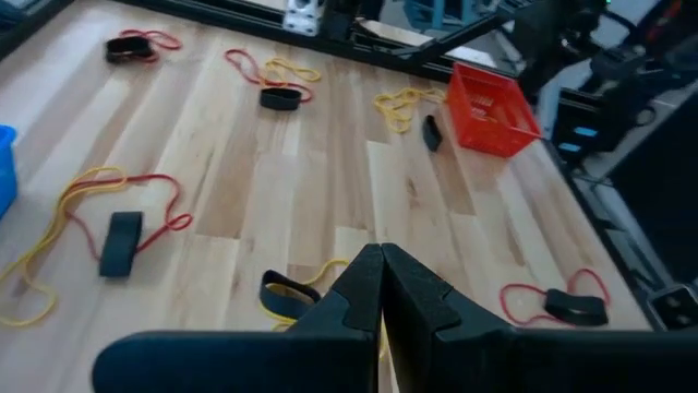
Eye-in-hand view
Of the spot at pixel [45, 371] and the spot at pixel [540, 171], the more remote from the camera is the spot at pixel [540, 171].
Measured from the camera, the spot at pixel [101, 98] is 15 in away.
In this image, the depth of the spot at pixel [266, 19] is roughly 22 in.
